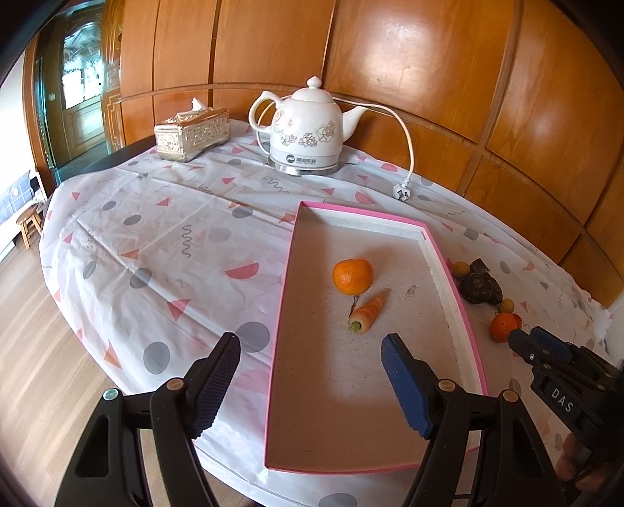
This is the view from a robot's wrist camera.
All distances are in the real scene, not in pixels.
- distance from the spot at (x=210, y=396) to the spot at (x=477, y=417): 9.1 centimetres.
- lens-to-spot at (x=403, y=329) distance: 22.5 centimetres.
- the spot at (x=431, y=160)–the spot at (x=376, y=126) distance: 14.5 centimetres.
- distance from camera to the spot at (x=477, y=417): 5.3 centimetres.
